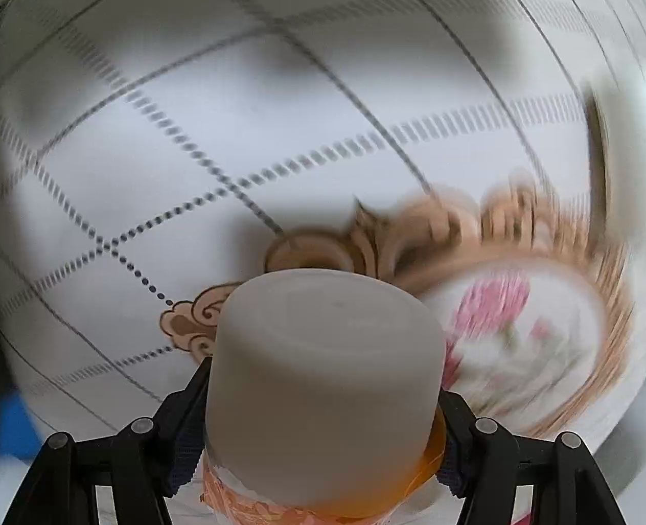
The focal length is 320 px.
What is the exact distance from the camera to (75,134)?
0.09 metres

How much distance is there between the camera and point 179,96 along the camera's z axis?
0.323 feet

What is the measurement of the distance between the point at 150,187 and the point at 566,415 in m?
0.33

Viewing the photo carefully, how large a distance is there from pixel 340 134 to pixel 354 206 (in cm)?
2.8

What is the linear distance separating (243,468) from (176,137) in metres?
0.11

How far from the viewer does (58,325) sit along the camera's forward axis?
0.12 meters

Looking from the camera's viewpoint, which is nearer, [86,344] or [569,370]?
[86,344]

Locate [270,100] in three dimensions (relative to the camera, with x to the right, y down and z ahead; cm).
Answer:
(-1.9, -6.0, 10.5)

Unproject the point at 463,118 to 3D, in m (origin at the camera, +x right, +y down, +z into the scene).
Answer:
(0.058, -0.060, 0.112)

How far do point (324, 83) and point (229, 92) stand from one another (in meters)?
0.04

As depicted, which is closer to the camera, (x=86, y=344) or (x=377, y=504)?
(x=377, y=504)

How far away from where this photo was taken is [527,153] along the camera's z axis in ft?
0.39

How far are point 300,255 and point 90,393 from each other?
0.14 m

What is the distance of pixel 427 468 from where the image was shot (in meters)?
0.07

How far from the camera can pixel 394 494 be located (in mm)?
66

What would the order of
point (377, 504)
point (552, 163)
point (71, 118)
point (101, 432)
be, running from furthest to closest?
point (101, 432) → point (552, 163) → point (71, 118) → point (377, 504)

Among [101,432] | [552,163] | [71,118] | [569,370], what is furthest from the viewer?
[569,370]

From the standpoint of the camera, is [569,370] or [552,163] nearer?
[552,163]

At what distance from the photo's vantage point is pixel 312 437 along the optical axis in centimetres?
6.5

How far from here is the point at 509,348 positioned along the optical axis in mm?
155

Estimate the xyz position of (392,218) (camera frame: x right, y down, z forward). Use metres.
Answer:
(0.028, -0.018, 0.124)

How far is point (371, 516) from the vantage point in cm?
6.4
